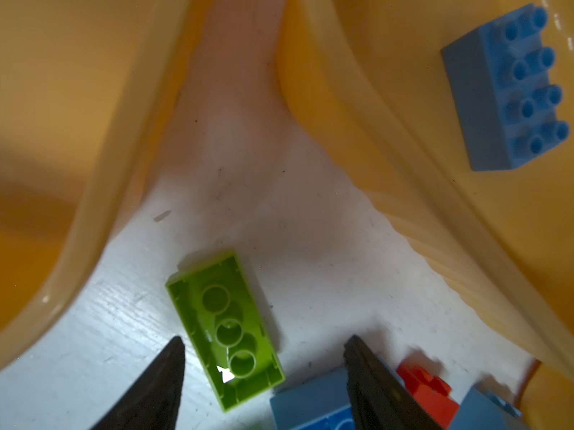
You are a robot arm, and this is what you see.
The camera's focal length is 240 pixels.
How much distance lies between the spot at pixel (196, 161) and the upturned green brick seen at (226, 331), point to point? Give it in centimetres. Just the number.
7.5
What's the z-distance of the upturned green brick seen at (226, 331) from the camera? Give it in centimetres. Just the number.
11.2
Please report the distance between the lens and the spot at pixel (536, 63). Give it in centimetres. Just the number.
11.8
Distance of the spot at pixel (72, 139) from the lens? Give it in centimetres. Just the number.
8.9
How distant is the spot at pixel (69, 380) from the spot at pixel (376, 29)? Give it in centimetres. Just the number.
21.1
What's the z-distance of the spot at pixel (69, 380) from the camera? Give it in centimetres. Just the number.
10.3
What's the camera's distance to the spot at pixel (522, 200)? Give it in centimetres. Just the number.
15.9
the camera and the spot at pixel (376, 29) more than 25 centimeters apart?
no
